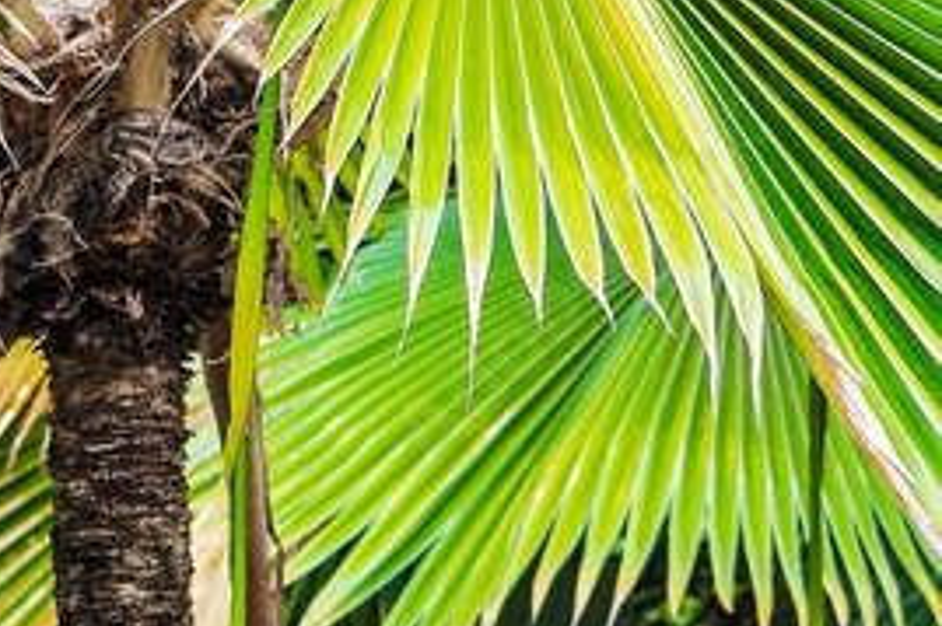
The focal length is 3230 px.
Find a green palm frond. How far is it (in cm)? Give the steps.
Location: (548, 456)
Edge pixels: (274, 428), (898, 505)
Size in pixels = sqrt((898 - 274)^2 + (505 - 428)^2) = 629 px
Actual size ≈ 80.0 cm
Distance from the camera = focal length * actual size / size in pixels = 3230 * 80.0 / 629 = 410.8 cm
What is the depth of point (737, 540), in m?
4.109
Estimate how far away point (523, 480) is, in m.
4.144
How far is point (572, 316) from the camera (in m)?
4.304
